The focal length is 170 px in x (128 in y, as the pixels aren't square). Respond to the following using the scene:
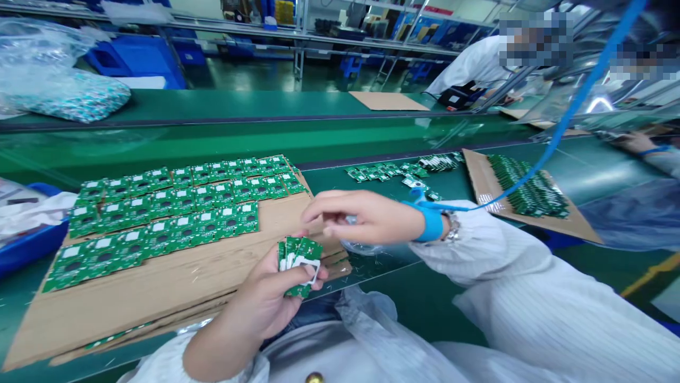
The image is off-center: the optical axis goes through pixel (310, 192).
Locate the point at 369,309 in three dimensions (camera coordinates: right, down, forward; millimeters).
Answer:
(101, 266, 286)

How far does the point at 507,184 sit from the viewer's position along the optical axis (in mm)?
527

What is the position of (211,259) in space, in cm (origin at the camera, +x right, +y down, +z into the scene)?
(-13.8, 12.6, 23.5)

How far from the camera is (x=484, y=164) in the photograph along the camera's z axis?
591mm

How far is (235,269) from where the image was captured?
228 millimetres

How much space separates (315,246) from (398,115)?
0.946m

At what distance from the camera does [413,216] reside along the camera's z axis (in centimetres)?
15.5

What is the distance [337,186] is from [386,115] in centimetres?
67.2

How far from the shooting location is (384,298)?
35.0cm

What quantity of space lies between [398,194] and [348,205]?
1.176 feet

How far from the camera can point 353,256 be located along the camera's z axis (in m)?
0.329

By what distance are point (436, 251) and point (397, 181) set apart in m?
0.341

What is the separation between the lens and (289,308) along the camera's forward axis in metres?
0.169

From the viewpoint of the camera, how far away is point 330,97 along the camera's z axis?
13.677 feet

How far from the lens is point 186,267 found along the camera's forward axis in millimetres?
226

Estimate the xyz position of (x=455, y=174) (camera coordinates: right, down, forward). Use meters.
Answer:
(0.472, -0.074, 0.545)
